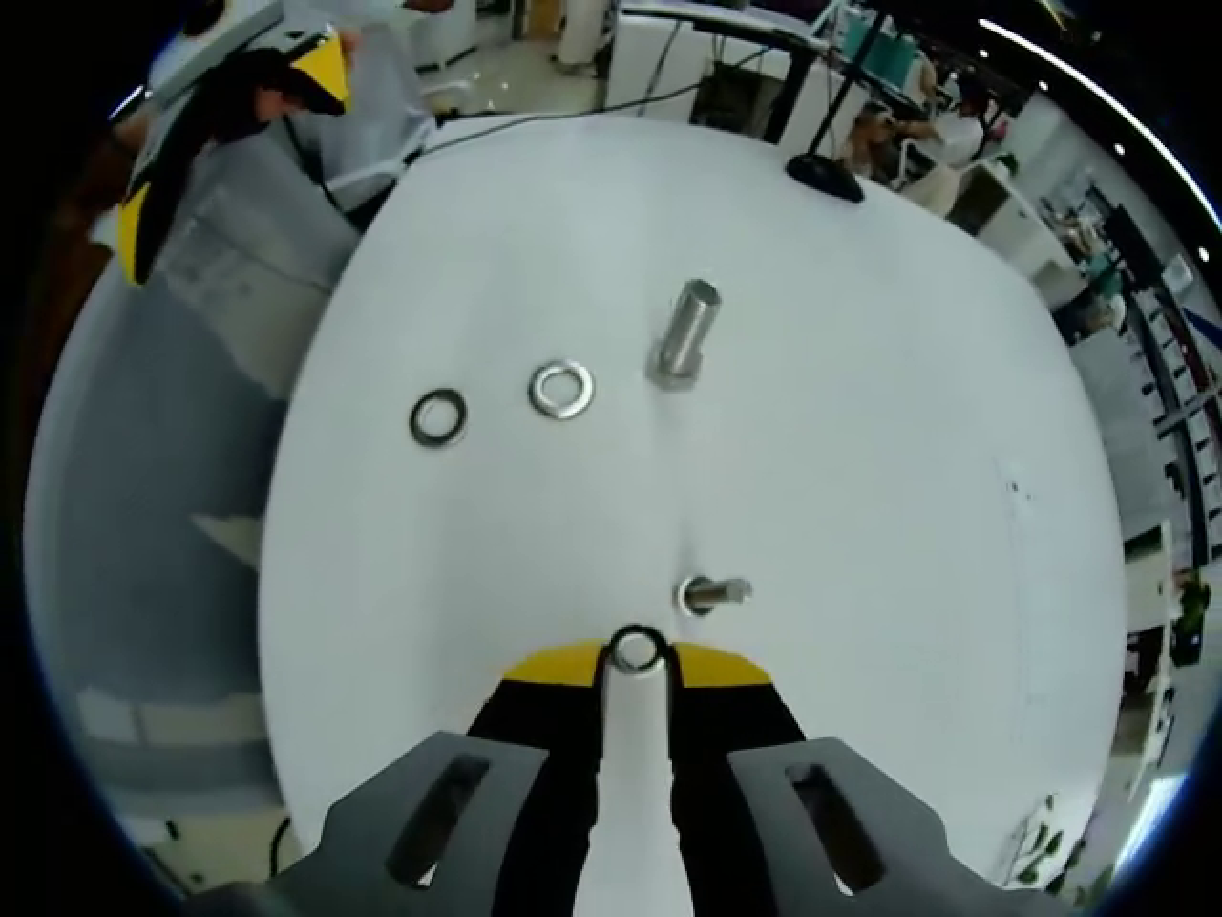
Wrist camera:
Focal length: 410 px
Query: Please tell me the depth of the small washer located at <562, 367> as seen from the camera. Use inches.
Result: That's 8.5 inches.
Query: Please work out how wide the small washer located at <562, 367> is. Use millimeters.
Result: 34 millimeters, roughly.
